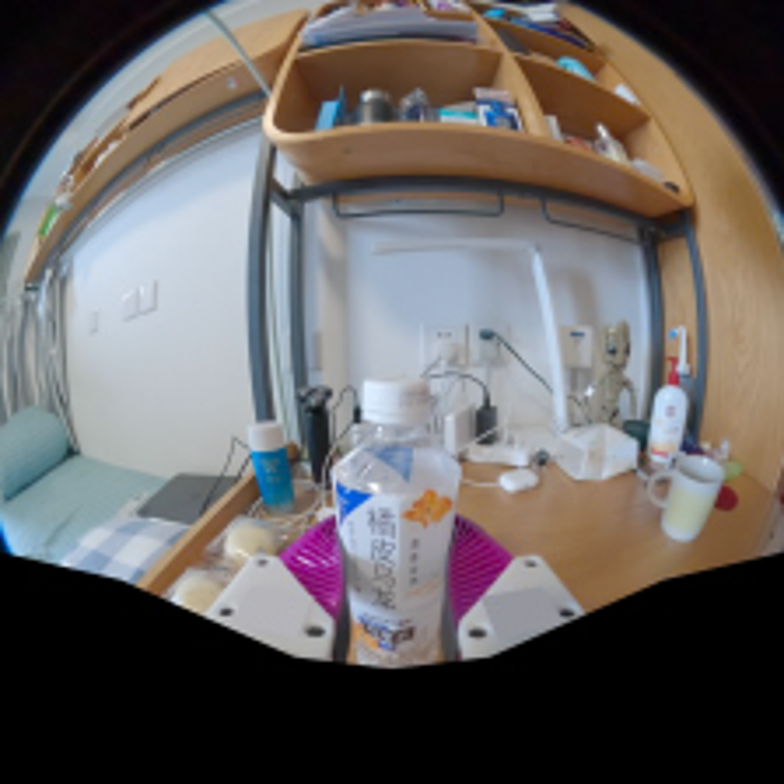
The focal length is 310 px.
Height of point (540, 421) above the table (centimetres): 3.3
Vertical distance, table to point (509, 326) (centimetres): 23.2
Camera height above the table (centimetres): 22.7
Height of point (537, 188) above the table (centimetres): 48.9
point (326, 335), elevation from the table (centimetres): 22.6
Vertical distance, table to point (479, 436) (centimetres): 4.2
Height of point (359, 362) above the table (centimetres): 16.8
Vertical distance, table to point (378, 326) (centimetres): 23.8
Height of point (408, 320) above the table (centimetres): 24.7
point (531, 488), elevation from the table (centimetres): 0.0
